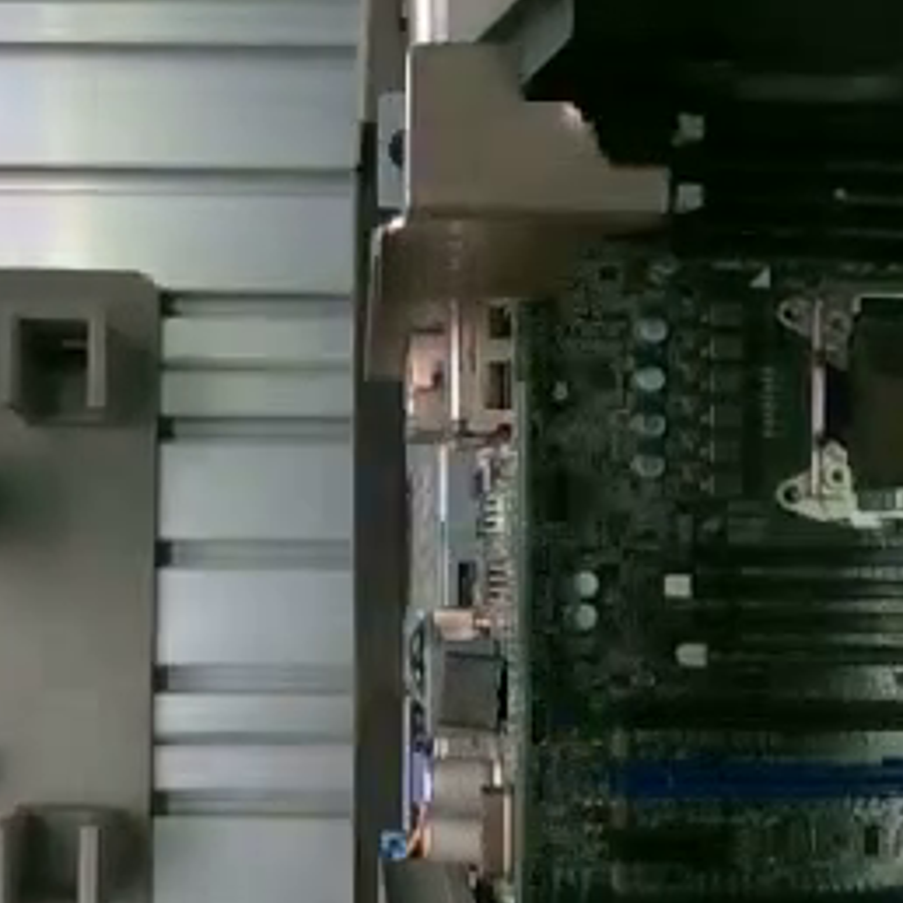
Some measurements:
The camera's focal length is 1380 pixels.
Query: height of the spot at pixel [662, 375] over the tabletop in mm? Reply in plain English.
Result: Measured up from the tabletop, the spot at pixel [662, 375] is at 15 millimeters.
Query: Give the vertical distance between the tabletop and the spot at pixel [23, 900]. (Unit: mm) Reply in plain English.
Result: The spot at pixel [23, 900] is 34 millimeters above the tabletop.
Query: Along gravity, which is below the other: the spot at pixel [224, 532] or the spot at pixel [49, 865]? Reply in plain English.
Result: Of the spot at pixel [224, 532] and the spot at pixel [49, 865], the spot at pixel [224, 532] is lower.
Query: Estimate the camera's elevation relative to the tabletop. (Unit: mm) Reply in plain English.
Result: The camera is 435 millimeters above the tabletop.
